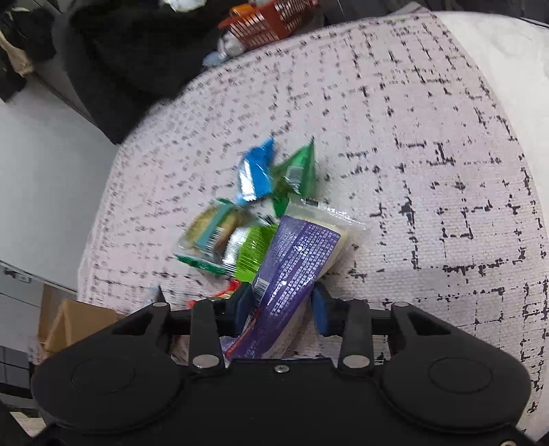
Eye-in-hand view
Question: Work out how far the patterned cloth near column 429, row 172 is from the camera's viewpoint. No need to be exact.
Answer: The patterned cloth near column 429, row 172 sits about 167mm away.

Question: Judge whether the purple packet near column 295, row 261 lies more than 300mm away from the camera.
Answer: no

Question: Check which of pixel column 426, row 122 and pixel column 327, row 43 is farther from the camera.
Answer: Pixel column 327, row 43 is the more distant one.

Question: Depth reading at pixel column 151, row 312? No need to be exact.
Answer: I'd say 79mm.

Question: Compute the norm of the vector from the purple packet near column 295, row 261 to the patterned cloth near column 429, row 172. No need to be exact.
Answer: ~124mm

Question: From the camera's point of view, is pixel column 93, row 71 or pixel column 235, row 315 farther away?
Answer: Pixel column 93, row 71 is further away.

